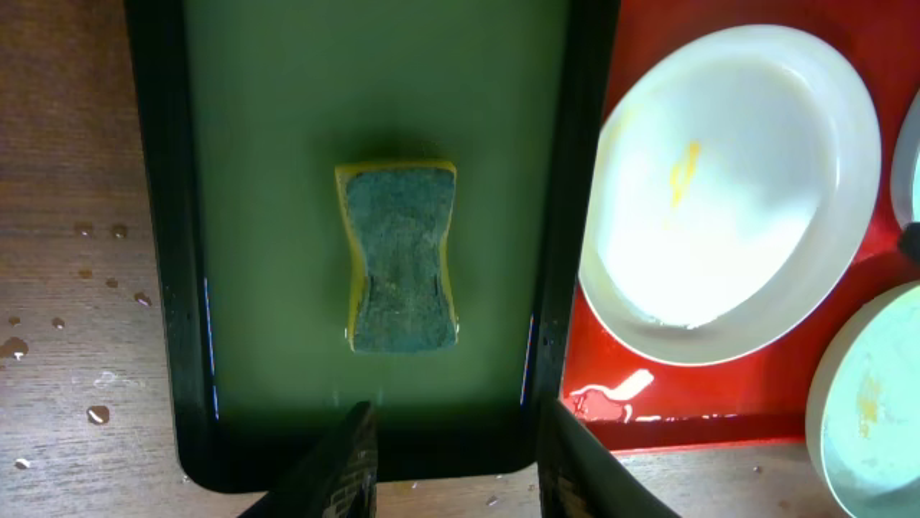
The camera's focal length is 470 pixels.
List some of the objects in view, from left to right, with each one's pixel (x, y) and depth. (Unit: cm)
1. black tray: [220, 461]; 23.8 cm
2. green sponge: [397, 216]; 21.4 cm
3. red tray: [631, 402]; 30.5 cm
4. white bowl: [735, 184]; 26.9 cm
5. white bowl: [863, 410]; 33.3 cm

